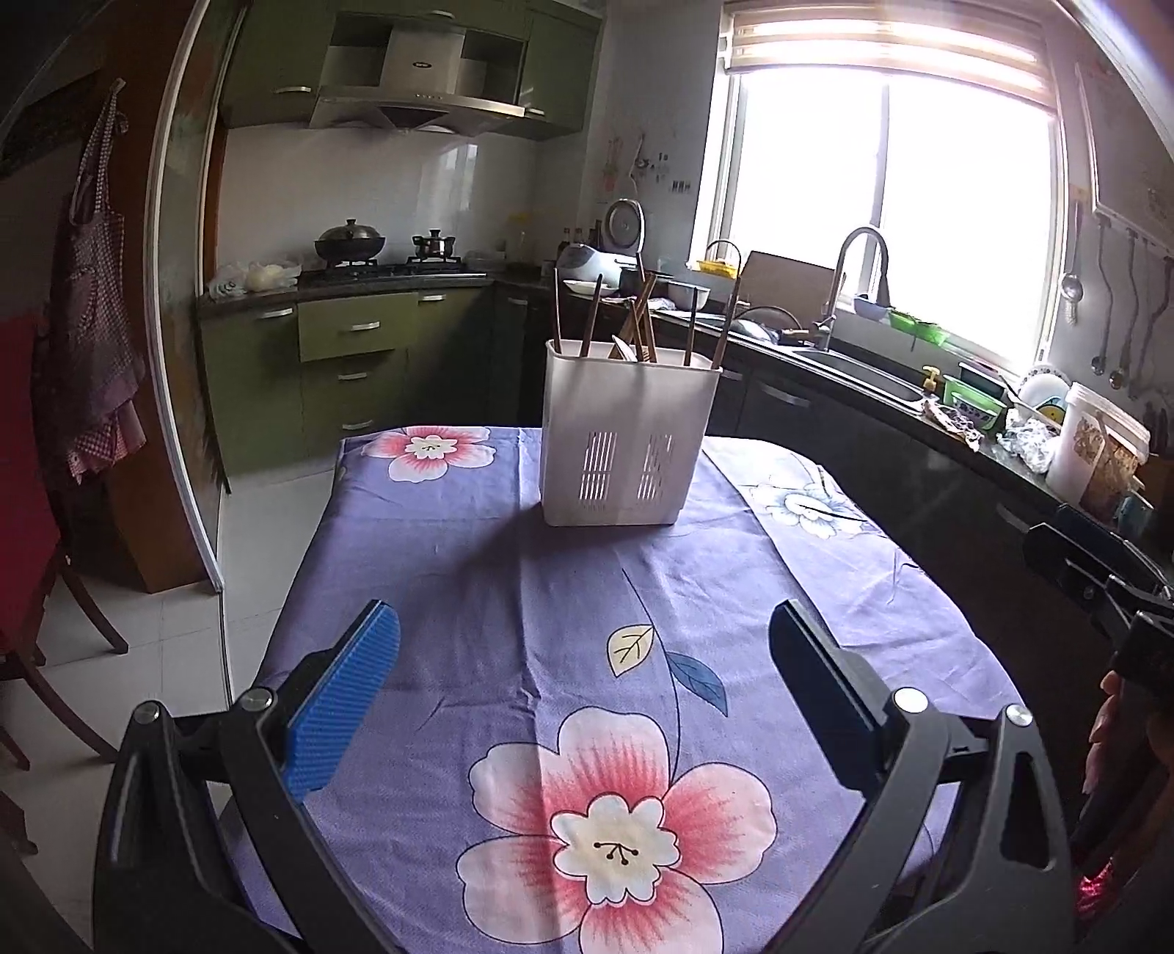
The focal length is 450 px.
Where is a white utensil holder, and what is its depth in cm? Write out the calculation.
Location: (621, 425)
Endpoints: (543, 431), (701, 439)
Span in pixels = sqrt((701 - 543)**2 + (439 - 431)**2) = 158 px
Actual span ~ 13.8 cm
Distance from the camera = focal length * actual span / span in pixels = 450 * 13.8 / 158 = 39.3 cm
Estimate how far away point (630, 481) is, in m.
0.398
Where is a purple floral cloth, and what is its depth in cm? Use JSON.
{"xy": [585, 759], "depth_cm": 21.6}
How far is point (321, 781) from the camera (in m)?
0.062
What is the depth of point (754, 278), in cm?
145.2
